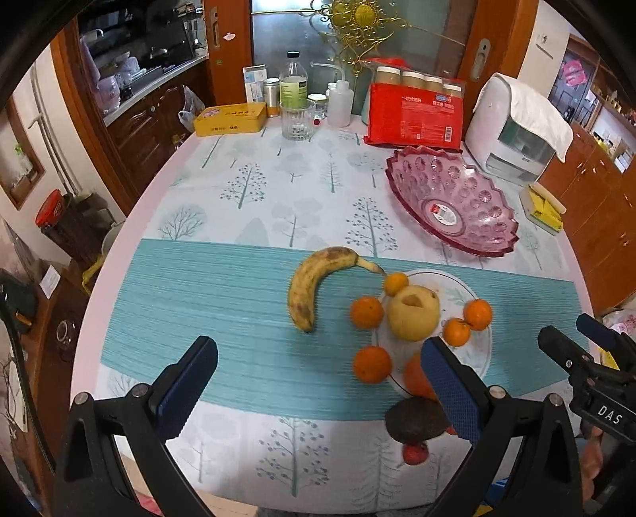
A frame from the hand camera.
Prompt: The tree-printed white tablecloth @ column 254, row 186 and point column 399, row 379: distance? Tell me briefly.
Response: Just about 39.8 cm.

Prompt: Which has the larger distance to the camera, the tree-printed white tablecloth @ column 254, row 186 or point column 185, row 411? Tell me briefly.
Response: I think the tree-printed white tablecloth @ column 254, row 186.

Prompt: Who's closer to the camera, point column 180, row 140 or point column 454, row 226? Tell me briefly.
Response: Looks like point column 454, row 226.

Prompt: What depth would a depth sensor at the camera report for point column 269, row 92? Tell me briefly.
Response: Point column 269, row 92 sits about 51.9 cm away.

Prompt: From the camera's point of view, which is nearer: point column 235, row 222 or point column 187, row 88? Tell me briefly.
Response: The nearer one is point column 235, row 222.

Prompt: Say whether point column 399, row 379 is located less than 20 cm from the camera that shot this.
Response: No

Prompt: What is the distance between point column 180, row 140 and point column 235, row 222, measured point to point? Tell me briefly.
Response: My estimate is 156.4 cm.

